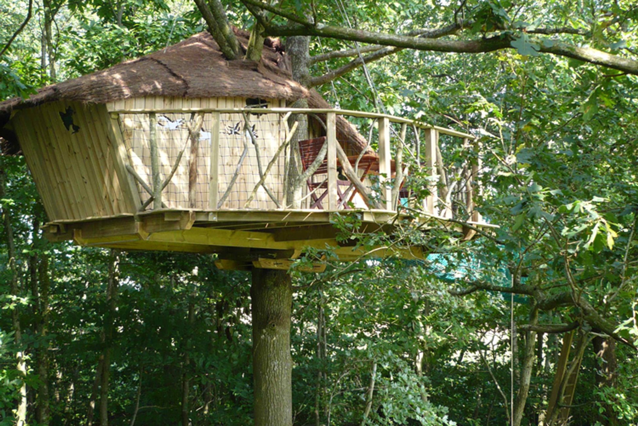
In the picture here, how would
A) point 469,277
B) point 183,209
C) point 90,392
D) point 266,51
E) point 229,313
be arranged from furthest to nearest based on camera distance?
point 90,392, point 229,313, point 266,51, point 469,277, point 183,209

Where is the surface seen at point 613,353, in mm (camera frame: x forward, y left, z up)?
(9906, -4510, -2148)

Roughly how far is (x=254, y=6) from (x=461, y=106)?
252 centimetres

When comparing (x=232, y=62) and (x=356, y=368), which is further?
(x=356, y=368)

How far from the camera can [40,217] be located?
9.72 metres

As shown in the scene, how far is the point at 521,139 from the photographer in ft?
24.8

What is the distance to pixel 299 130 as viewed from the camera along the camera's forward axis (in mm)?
7488

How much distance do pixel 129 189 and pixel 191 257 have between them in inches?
158

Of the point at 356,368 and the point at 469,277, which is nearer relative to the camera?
the point at 469,277

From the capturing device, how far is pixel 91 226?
647 cm

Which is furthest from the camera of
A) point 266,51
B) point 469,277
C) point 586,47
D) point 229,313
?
point 229,313

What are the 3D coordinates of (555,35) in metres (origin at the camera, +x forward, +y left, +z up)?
(5.89, -2.15, 1.61)

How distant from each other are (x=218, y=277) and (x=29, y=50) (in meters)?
6.95

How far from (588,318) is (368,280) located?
3.58 meters

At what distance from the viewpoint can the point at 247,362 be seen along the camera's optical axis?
10.5m

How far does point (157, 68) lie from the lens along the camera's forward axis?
6.69 metres

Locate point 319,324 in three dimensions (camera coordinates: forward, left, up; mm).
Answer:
(10891, -3, -1878)

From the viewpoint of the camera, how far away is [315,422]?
36.3ft

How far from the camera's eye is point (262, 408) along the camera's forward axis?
25.4 ft

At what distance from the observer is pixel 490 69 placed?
1055cm

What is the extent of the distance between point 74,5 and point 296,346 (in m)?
6.89

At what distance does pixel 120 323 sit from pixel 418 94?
647cm

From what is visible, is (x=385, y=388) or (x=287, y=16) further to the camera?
(x=385, y=388)
